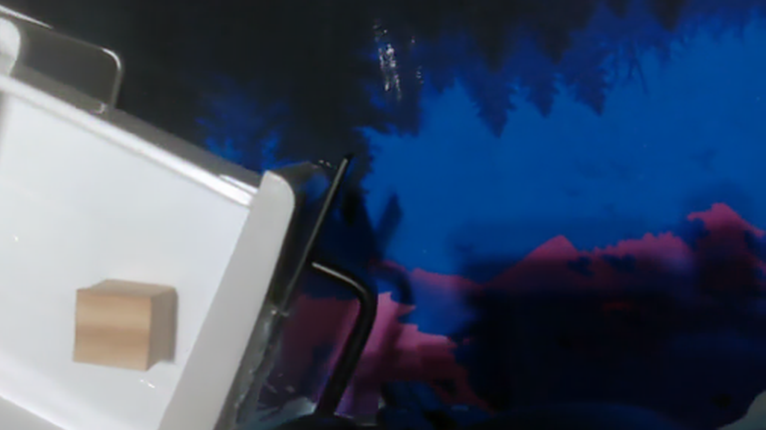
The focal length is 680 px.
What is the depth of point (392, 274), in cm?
37.4
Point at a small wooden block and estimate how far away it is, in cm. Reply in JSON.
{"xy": [124, 309], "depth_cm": 26.6}
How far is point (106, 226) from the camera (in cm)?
29.0
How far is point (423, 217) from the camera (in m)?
0.37
